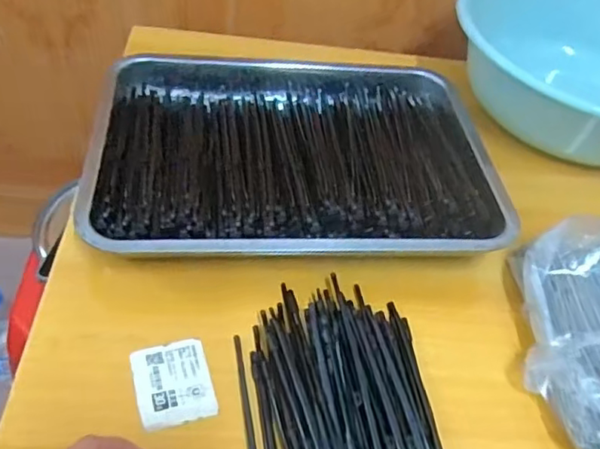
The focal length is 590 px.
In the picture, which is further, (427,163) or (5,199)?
(5,199)

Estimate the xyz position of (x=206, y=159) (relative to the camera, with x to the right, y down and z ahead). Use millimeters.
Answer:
(-81, -57, 515)

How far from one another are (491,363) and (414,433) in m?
0.097

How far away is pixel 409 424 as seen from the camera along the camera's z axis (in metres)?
0.383

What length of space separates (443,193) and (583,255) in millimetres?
119

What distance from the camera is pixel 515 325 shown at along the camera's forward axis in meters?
0.463

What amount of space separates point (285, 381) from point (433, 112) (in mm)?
323

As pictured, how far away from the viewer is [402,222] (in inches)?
19.09

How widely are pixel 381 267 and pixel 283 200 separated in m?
0.098

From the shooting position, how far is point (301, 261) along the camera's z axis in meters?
0.475

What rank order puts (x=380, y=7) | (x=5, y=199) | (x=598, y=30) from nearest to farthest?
(x=598, y=30)
(x=380, y=7)
(x=5, y=199)

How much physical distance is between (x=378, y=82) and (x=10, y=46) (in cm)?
52.1

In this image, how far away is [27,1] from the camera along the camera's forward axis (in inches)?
29.94

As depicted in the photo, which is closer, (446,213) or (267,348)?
(267,348)

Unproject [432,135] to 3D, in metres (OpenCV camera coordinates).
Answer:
(0.125, -0.085, 0.559)

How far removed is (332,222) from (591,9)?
1.321 feet

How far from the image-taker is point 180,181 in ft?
1.601

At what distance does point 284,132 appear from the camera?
56.1cm

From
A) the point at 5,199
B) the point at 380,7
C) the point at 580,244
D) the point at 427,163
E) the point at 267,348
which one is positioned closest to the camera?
the point at 267,348

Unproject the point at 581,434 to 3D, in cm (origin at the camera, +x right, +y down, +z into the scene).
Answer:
(18.2, 13.6, 38.2)

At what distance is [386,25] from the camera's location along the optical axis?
761mm

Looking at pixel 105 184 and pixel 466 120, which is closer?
pixel 105 184

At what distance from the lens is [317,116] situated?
58.5 cm
